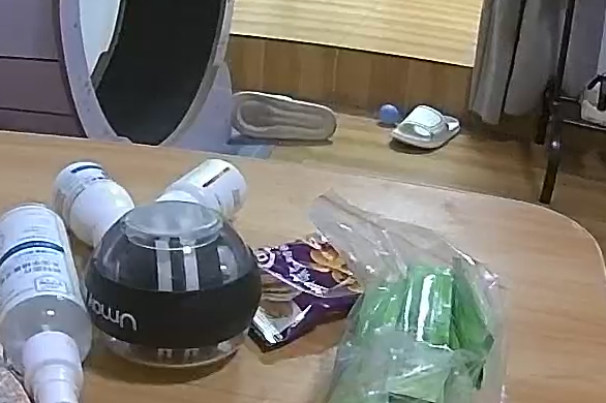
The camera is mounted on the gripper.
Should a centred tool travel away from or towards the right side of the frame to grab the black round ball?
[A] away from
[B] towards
A

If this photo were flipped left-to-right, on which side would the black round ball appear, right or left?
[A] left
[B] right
B

